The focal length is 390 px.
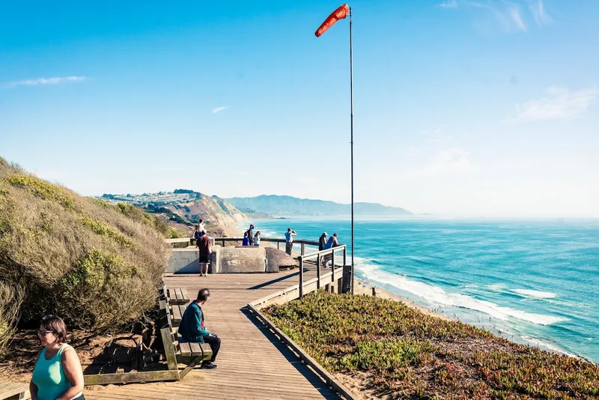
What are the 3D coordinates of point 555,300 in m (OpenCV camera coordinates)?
(19.65, 7.74, 29.98)

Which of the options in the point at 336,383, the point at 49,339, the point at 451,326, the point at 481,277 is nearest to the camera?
the point at 49,339

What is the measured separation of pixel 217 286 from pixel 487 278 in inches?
1387

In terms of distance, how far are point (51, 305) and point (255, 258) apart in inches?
341

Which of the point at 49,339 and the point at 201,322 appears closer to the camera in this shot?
the point at 49,339

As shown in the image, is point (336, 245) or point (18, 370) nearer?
point (18, 370)

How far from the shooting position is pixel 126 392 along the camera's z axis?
18.7 feet

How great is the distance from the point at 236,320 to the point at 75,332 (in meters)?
3.41

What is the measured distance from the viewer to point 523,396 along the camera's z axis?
20.5 feet

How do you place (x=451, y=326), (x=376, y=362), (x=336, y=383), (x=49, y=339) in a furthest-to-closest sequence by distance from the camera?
1. (x=451, y=326)
2. (x=376, y=362)
3. (x=336, y=383)
4. (x=49, y=339)

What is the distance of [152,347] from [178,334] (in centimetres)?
69

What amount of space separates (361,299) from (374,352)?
511cm

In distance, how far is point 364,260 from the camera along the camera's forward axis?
5438 cm

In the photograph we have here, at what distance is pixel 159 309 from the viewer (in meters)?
7.42

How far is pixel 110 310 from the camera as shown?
7.07m

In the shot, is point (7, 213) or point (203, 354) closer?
point (203, 354)

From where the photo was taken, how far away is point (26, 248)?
23.3 feet

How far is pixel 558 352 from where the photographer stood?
58.4ft

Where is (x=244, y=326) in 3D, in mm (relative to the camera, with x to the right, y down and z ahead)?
(-1275, 2923, 9039)

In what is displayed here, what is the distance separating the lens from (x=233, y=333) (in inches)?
336

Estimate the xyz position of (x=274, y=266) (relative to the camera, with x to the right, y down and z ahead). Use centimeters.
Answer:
(-101, 267, 1571)

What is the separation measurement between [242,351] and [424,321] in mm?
5768

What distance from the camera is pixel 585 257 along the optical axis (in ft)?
192
